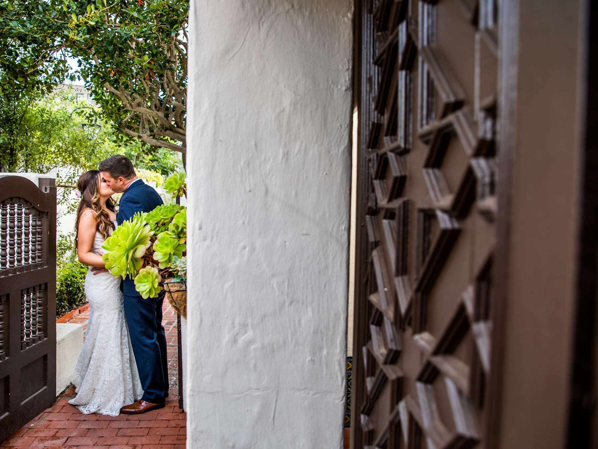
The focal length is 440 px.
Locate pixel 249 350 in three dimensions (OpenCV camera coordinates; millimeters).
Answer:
(-207, 522, 1827)

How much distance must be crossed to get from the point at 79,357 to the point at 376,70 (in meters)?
4.13

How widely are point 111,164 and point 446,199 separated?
12.4 ft

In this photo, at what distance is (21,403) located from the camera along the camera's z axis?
144 inches

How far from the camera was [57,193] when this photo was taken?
808cm

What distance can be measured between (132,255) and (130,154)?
1517 centimetres

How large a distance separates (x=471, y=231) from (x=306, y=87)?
1.23 meters

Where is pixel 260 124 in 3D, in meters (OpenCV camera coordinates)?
(-0.16, -0.41, 1.80)

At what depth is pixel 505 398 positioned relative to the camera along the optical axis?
61 centimetres

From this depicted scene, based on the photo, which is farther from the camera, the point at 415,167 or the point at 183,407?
the point at 183,407

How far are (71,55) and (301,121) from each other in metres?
4.43

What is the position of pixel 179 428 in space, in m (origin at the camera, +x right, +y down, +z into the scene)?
(-1.02, 1.73, 3.73)

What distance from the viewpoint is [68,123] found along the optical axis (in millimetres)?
8351

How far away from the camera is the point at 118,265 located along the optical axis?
7.94 ft

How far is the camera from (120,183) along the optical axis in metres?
4.07

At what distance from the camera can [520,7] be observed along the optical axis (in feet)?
1.86

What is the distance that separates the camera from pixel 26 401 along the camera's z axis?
3.70 m

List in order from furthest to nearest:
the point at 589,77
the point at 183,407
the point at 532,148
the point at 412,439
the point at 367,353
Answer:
the point at 183,407 → the point at 367,353 → the point at 412,439 → the point at 532,148 → the point at 589,77

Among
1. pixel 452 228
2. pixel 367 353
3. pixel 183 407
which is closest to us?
pixel 452 228

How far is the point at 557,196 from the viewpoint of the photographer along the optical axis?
0.55 metres

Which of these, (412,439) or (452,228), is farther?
(412,439)

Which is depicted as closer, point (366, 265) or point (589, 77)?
point (589, 77)

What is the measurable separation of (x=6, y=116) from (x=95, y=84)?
9.44 ft
